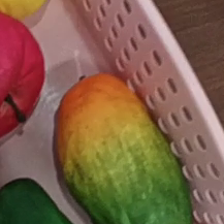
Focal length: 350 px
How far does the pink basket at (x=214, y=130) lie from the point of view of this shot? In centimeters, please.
14.6 centimeters from the camera.

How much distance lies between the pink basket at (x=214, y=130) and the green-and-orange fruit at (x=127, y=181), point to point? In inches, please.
That's roughly 2.0 inches.

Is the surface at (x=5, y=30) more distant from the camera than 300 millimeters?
no

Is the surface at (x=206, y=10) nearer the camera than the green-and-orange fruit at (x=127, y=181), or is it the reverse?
The green-and-orange fruit at (x=127, y=181) is closer to the camera.

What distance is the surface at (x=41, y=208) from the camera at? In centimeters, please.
It's about 16.3 centimeters away.

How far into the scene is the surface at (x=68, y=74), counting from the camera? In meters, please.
That's 0.224 meters.

